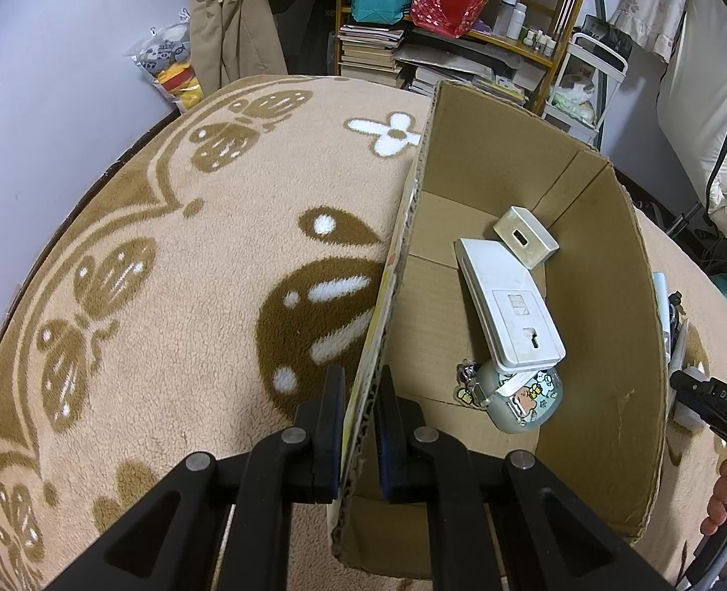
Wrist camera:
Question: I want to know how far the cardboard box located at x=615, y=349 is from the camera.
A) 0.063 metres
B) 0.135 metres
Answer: B) 0.135 metres

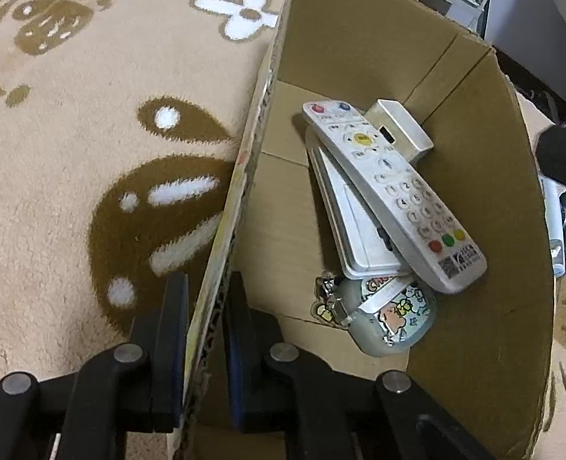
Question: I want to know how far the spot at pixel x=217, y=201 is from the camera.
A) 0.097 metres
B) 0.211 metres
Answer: B) 0.211 metres

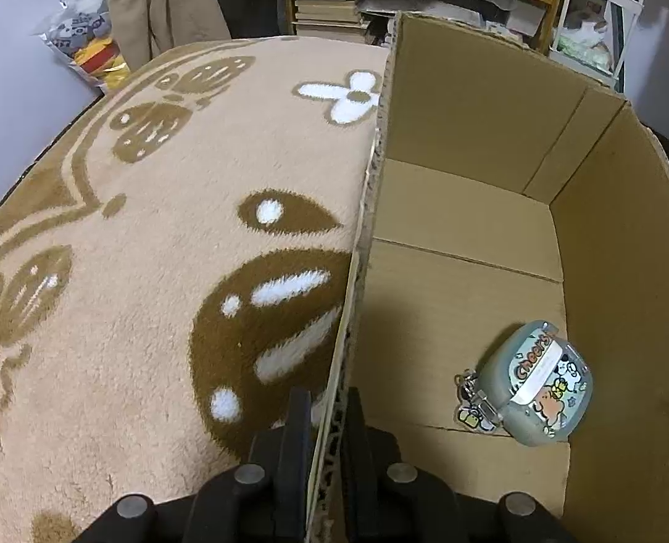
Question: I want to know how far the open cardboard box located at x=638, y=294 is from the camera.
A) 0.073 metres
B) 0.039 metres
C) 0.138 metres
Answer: C) 0.138 metres

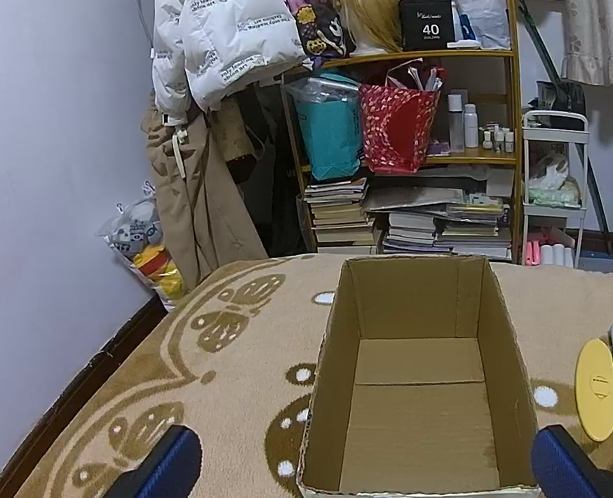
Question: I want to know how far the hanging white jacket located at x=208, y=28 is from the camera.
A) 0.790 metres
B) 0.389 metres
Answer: A) 0.790 metres

